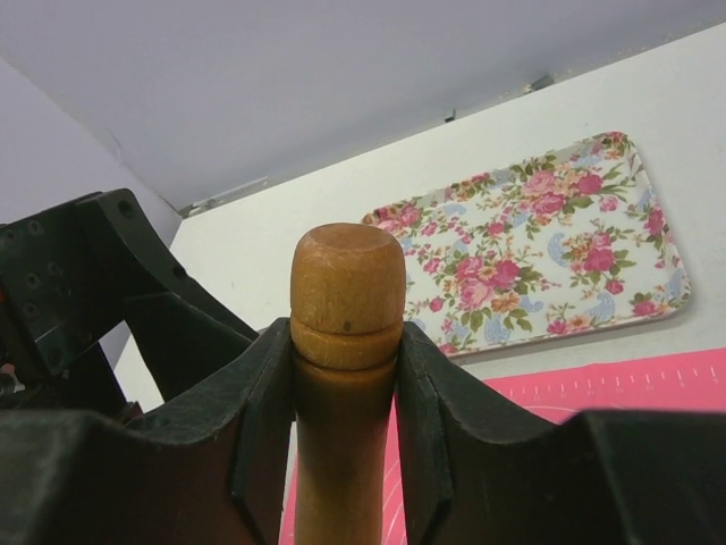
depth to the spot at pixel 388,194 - 0.619 m
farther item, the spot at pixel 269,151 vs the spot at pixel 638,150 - the spot at pixel 269,151
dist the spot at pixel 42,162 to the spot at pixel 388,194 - 0.520 m
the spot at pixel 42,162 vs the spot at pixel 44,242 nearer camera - the spot at pixel 44,242
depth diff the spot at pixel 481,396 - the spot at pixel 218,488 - 0.025 m
